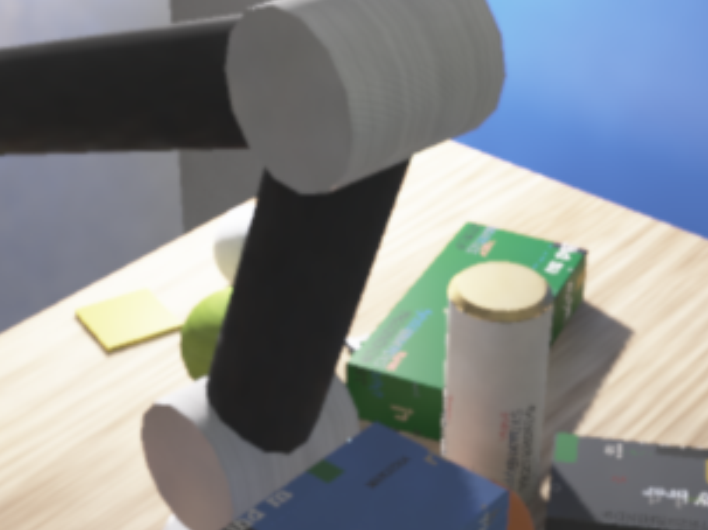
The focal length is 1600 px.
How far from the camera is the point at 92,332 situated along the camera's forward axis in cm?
100.6

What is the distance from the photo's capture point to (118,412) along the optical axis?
3.081 ft

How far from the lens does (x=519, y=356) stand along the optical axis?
80.0cm

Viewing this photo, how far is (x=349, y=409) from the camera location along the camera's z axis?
75.6cm

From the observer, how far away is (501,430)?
0.823 meters

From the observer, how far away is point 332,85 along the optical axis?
1.819ft
